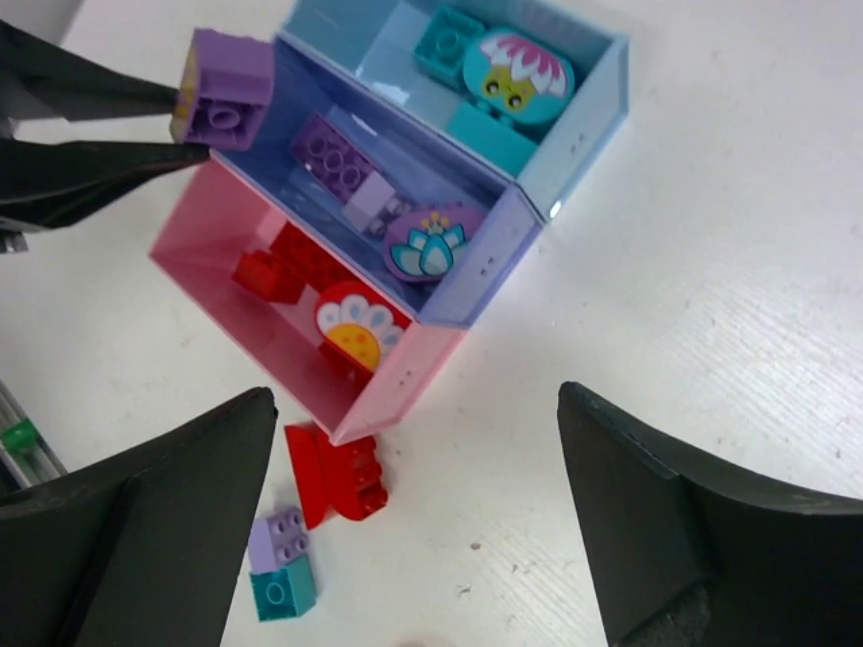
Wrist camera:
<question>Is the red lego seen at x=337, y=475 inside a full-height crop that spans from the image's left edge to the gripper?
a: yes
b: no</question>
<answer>a: yes</answer>
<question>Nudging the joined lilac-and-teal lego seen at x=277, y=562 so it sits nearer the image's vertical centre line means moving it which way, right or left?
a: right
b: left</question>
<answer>a: right</answer>
